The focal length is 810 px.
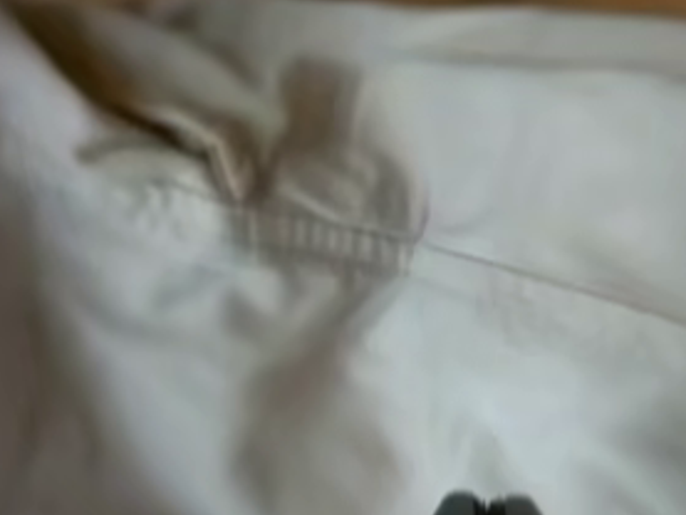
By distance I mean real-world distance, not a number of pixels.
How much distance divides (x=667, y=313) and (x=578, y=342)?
21 mm

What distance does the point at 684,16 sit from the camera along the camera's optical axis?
141 millimetres

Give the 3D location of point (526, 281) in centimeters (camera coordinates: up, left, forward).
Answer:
(-0.5, -3.9, 16.6)

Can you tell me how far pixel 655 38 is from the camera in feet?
0.479

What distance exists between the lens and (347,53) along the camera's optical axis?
0.200 m

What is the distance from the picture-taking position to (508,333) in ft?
0.555

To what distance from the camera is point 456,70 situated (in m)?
0.177

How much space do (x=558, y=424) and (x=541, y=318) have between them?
0.073 ft

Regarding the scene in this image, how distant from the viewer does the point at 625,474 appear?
15.1cm

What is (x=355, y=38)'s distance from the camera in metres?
0.200

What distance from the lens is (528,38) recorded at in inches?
6.60

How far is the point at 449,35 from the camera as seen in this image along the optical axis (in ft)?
0.598

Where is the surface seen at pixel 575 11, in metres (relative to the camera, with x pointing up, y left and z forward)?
(0.051, -0.048, 0.159)

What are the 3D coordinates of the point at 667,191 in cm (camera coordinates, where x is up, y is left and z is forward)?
(1.2, -6.1, 14.3)
